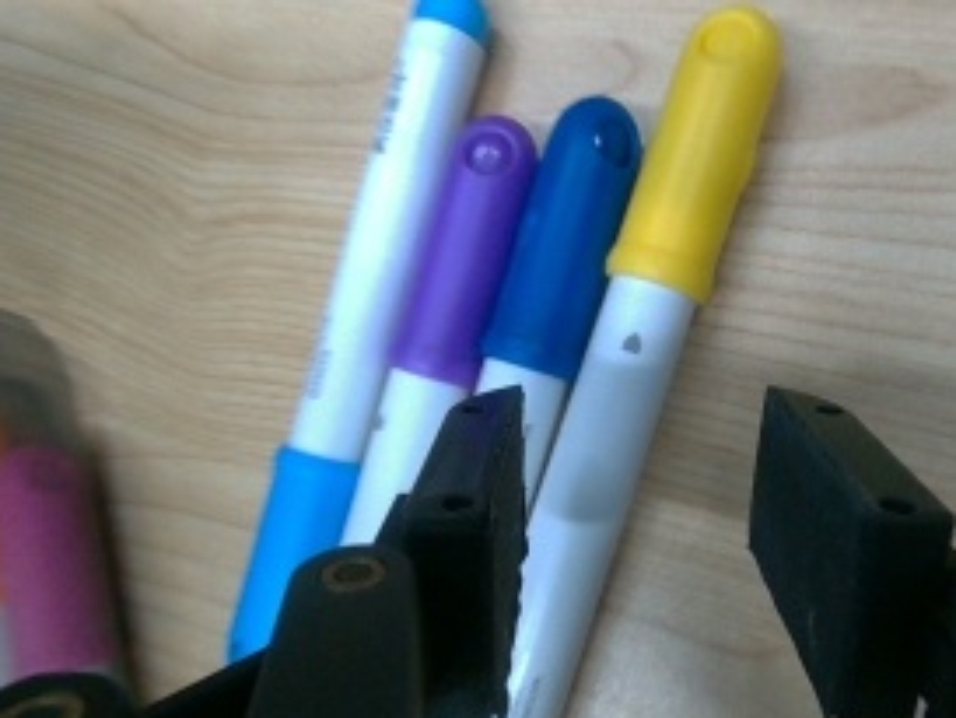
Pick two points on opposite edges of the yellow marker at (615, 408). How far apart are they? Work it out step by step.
True span ~ 1.4 cm
Edges: (573, 395), (656, 422)
Span in pixels = sqrt((656 - 573)**2 + (422 - 395)**2) = 87 px
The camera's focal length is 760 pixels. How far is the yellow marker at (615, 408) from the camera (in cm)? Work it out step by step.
Distance = focal length * true span / span in pixels = 760 * 1.4 / 87 = 12.2 cm
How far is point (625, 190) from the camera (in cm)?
12.6
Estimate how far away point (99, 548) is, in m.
0.161
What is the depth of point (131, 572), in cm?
16.6
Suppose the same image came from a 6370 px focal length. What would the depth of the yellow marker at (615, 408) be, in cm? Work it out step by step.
Distance = focal length * true span / span in pixels = 6370 * 1.4 / 87 = 102.5 cm
